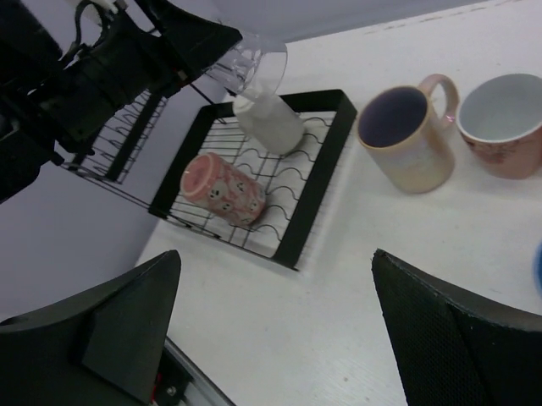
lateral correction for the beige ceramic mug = Right.
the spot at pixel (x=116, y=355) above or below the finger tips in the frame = Below.
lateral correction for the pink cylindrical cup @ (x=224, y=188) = Left.
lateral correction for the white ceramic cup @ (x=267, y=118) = Left.
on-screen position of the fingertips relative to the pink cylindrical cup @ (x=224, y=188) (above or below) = Below.
